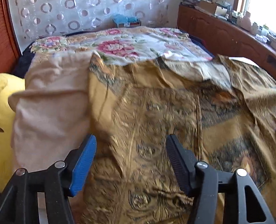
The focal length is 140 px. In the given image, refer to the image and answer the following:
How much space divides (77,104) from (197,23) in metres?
1.90

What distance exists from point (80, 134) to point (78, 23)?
1.80 meters

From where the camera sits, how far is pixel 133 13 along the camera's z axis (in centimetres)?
153.7

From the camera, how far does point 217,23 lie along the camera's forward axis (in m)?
1.19

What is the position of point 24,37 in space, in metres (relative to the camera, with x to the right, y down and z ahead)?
(-1.435, -0.921, 1.205)

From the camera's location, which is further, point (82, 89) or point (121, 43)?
point (121, 43)

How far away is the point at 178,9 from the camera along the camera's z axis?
1654 millimetres

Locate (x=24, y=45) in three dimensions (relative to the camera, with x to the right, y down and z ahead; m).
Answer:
(-1.471, -0.837, 1.283)

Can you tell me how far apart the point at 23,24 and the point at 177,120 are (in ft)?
6.58

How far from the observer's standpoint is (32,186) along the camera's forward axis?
0.06 metres

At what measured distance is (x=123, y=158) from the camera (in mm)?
141

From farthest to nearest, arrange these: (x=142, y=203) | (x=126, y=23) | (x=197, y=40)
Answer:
(x=126, y=23) > (x=197, y=40) > (x=142, y=203)

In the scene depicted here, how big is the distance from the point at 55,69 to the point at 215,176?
0.831 feet

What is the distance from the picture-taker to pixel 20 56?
2.401 ft

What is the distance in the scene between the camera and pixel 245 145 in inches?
6.43

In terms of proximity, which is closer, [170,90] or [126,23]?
[170,90]

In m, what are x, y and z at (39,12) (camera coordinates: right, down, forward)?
(-1.152, -1.155, 1.083)

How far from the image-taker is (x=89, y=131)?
0.481 ft

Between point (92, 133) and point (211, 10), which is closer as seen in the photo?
point (92, 133)

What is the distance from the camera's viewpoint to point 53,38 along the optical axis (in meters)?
0.90

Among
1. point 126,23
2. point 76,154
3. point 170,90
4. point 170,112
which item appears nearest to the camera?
point 76,154

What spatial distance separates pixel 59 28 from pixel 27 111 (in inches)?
69.49

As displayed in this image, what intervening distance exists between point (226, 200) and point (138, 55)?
2.792 feet
